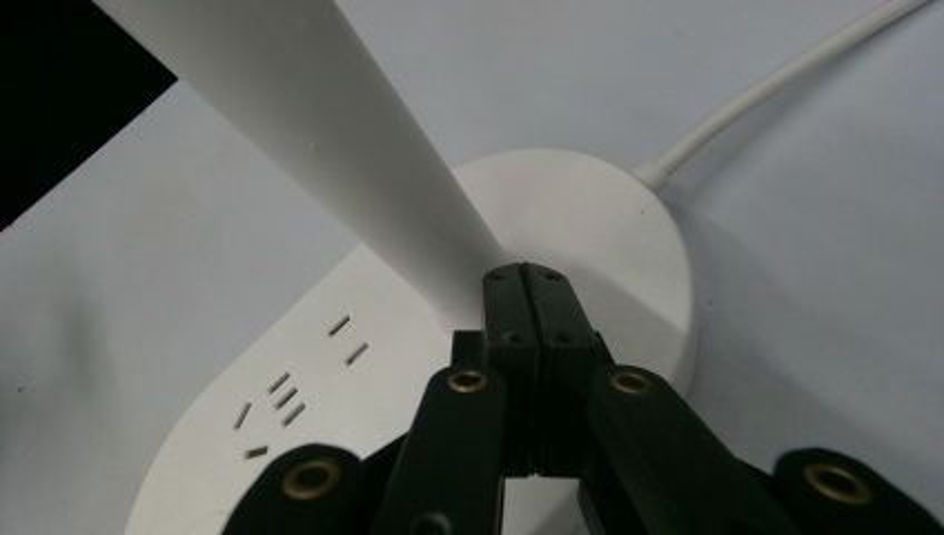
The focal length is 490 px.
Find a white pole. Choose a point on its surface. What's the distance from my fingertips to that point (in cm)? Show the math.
Where the fingertips would meet: at (509, 295), depth: about 11.2 cm
White pole: at (272, 59), depth: about 6.0 cm
Forward = object depth - fingertip depth = 6.0 - 11.2 = -5.2 cm
Right of the fingertips: about -3.3 cm
Down from the fingertips: about -3.2 cm
Straight-line distance = sqrt(forward^2 + right^2 + down^2) = sqrt((-5.2)^2 + (-3.3)^2 + (-3.2)^2) = 6.9 cm
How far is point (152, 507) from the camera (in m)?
0.139
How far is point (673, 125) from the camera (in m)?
0.167
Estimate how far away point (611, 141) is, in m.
0.174
